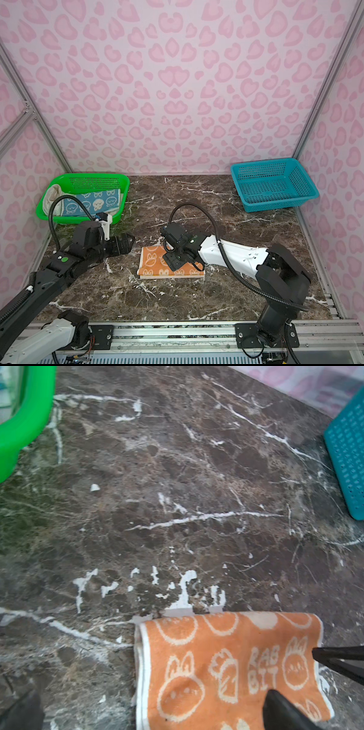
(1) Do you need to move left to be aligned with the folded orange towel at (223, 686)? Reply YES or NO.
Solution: NO
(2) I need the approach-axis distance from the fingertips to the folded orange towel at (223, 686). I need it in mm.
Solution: Roughly 109mm ahead of the tips.
